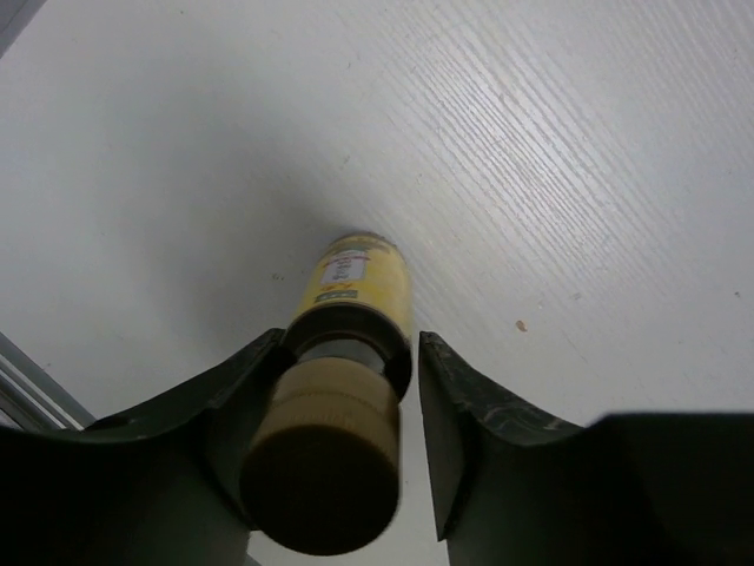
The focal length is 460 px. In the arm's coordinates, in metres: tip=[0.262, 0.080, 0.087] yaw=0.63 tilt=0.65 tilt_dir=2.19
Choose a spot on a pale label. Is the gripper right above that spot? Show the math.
Pale label: pixel (341, 269)
Spot straight below the gripper: (351, 339)
Gap right in the picture ≈ -0.004 m
Gap up in the picture ≈ 0.020 m
Picture right, in the arm's axes = (cos(yaw), sin(yaw)) = (cos(0.63), sin(0.63)) = (0.808, 0.589)
Picture up, in the arm's axes = (-sin(yaw), cos(yaw)) = (-0.589, 0.808)
Move = gap right * picture right + gap up * picture up = -0.004 * (0.808, 0.589) + 0.020 * (-0.589, 0.808) = (-0.015, 0.014) m
New position = tip + move = (0.262, 0.080) + (-0.015, 0.014) = (0.247, 0.094) m
Length of the move = sqrt((-0.015)^2 + 0.014^2) = 0.021 m
Lined up (within 0.02 m)? 0.021 >= 0.02, so no
